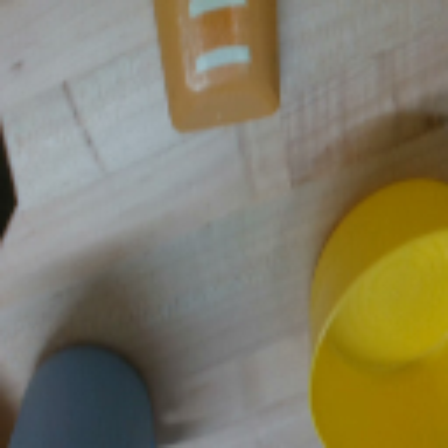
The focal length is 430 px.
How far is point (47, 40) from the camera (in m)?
0.17
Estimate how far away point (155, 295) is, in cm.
22.2
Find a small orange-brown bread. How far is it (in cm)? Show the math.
Position in the image: (218, 57)
Endpoints: (166, 65), (277, 58)
Size in the image = sqrt((277 - 166)^2 + (65 - 58)^2) = 111 px
True size: about 4.1 cm
Depth = focal length * true size / size in the image = 430 * 4.1 / 111 = 15.9 cm
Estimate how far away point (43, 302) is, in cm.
22.0
